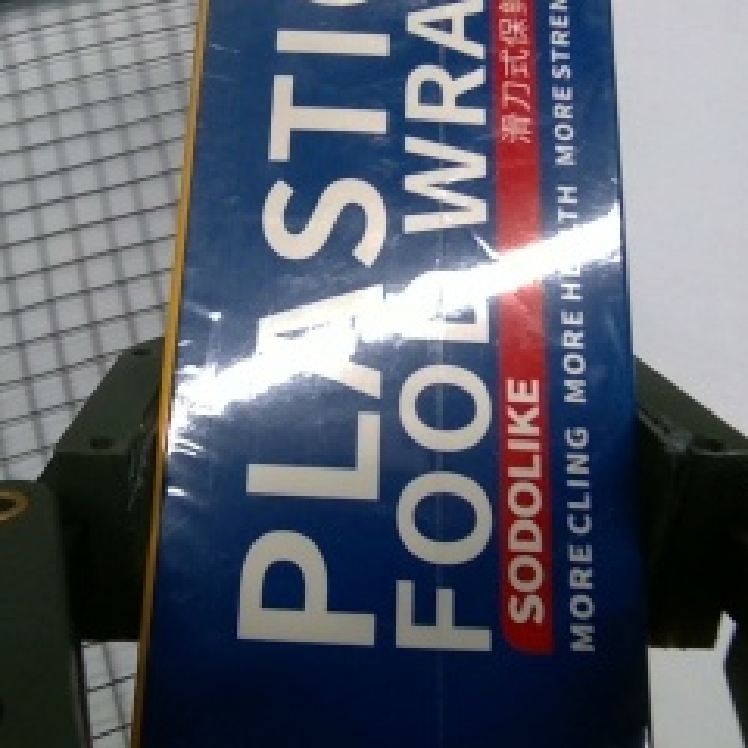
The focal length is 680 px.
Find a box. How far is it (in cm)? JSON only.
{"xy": [397, 590], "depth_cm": 6.9}
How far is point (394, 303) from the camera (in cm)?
7.7
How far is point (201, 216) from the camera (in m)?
0.080
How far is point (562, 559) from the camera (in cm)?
7.0
